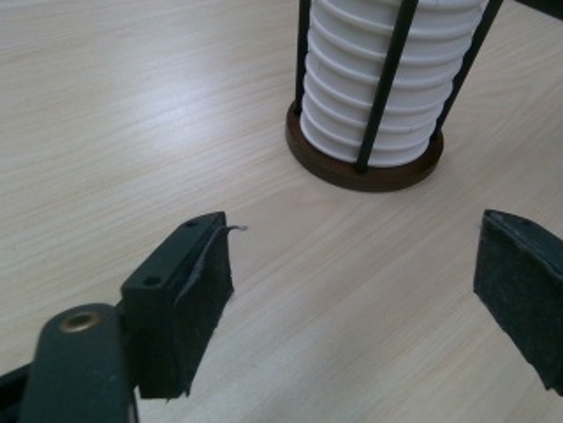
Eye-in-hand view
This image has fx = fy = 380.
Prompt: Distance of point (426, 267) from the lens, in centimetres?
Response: 19.5 cm.

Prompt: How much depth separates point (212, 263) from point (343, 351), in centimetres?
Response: 7.6 cm.

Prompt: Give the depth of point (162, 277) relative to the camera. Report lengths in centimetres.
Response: 7.1 cm.

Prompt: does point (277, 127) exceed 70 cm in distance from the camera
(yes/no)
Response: No.

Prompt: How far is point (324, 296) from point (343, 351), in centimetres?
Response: 2.7 cm.

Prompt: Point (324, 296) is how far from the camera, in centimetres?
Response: 18.3 cm.

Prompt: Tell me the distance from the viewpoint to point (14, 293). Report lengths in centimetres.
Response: 18.0 cm.

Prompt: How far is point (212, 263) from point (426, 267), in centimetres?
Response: 14.1 cm.

